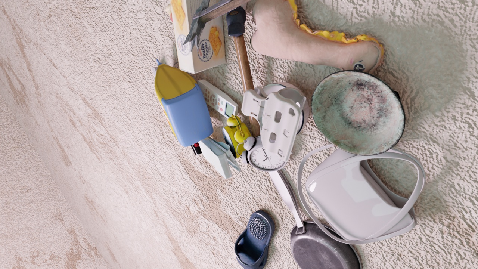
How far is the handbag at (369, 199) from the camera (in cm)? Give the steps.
Edge pixels: (297, 183), (425, 183)
Real size parallel to the image plane ≈ 23.8 cm
Size in the image = 425 - 297 = 128 px
Focal length ≈ 340 px
Distance from the camera = focal length × real size / size in the image = 340 × 23.8 / 128 = 63.2 cm
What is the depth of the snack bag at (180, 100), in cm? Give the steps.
Edge pixels: (161, 63), (195, 143)
Real size parallel to the image plane ≈ 23.0 cm
Size in the image = √((195 - 161)² + (143 - 63)²) = 87 px
Distance from the camera = focal length × real size / size in the image = 340 × 23.0 / 87 = 89.9 cm
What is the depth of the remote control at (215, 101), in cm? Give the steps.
Edge pixels: (197, 83), (237, 112)
Real size parallel to the image plane ≈ 12.6 cm
Size in the image = √((237 - 197)² + (112 - 83)²) = 49 px
Distance from the camera = focal length × real size / size in the image = 340 × 12.6 / 49 = 87.4 cm
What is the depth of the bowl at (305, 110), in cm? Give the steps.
Edge pixels: (266, 85), (302, 129)
Real size parallel to the image plane ≈ 11.7 cm
Size in the image = √((302 - 266)² + (129 - 85)²) = 57 px
Distance from the camera = focal length × real size / size in the image = 340 × 11.7 / 57 = 69.8 cm
